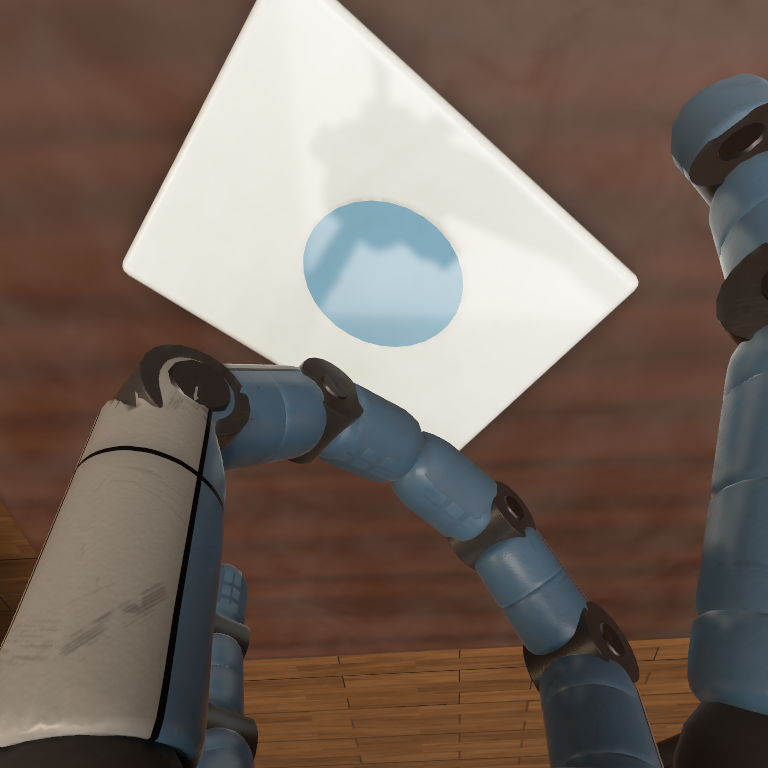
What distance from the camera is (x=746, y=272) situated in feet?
0.208

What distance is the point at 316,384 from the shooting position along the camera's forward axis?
100 millimetres

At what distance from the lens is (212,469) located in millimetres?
67

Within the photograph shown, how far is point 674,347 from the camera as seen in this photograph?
9.67 inches

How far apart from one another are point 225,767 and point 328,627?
0.921ft

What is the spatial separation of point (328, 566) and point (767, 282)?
1.017 ft

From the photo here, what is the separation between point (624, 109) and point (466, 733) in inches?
97.04

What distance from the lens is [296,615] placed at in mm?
358

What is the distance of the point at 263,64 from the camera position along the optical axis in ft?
0.570

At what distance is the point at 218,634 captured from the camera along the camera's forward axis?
0.144 meters

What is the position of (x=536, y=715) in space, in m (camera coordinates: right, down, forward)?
(0.600, 1.304, 2.034)

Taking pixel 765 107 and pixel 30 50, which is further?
pixel 30 50

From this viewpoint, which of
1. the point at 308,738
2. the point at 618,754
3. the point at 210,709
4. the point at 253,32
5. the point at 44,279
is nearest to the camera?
the point at 618,754

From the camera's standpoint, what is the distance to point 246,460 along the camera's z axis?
0.280 feet

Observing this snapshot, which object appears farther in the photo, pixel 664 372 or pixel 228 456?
pixel 664 372

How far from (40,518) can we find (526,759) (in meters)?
2.617

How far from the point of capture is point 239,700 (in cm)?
12.8

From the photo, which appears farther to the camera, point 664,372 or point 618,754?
point 664,372

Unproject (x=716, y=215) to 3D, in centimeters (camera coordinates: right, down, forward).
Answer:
(5.0, -2.5, 7.7)

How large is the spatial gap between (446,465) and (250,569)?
0.256m

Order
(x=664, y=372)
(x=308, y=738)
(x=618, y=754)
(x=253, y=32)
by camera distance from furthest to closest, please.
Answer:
(x=308, y=738), (x=664, y=372), (x=253, y=32), (x=618, y=754)

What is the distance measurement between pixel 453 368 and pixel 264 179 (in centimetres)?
11.3

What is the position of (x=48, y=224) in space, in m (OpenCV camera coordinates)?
(-0.137, -0.065, 0.212)
